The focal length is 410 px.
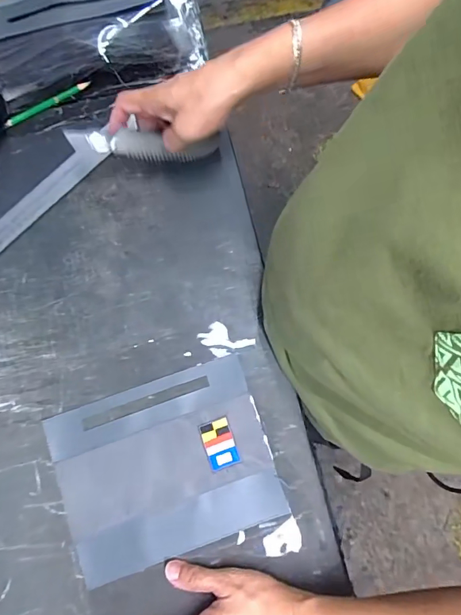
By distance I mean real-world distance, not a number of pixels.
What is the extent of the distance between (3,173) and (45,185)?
0.190 feet

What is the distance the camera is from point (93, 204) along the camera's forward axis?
48.8 centimetres

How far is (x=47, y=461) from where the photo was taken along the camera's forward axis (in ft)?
1.425

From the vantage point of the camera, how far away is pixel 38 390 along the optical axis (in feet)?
1.470

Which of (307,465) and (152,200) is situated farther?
(152,200)

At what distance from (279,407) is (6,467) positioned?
299 mm

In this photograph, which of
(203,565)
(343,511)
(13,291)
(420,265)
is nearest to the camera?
(420,265)

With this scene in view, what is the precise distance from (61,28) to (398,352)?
0.512m

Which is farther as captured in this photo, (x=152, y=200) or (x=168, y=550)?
(x=152, y=200)

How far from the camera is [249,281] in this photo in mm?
474

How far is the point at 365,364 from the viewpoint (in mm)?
280

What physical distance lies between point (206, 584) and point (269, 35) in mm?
513

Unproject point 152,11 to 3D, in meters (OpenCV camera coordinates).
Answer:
(-0.094, -0.355, 0.487)

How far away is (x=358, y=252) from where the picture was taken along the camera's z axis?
256 millimetres

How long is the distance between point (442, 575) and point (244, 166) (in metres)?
1.454

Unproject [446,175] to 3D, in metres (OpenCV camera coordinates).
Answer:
(0.113, -0.069, 0.212)

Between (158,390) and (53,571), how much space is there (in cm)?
20.9

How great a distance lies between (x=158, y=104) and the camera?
40.1 cm

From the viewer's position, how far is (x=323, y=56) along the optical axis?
1.176ft

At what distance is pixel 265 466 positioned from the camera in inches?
16.93

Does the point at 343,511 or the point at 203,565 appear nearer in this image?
the point at 203,565

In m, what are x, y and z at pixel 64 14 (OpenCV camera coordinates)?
(-0.194, -0.342, 0.473)

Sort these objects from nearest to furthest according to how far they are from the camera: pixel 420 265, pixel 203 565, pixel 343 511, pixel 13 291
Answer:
pixel 420 265 → pixel 203 565 → pixel 13 291 → pixel 343 511
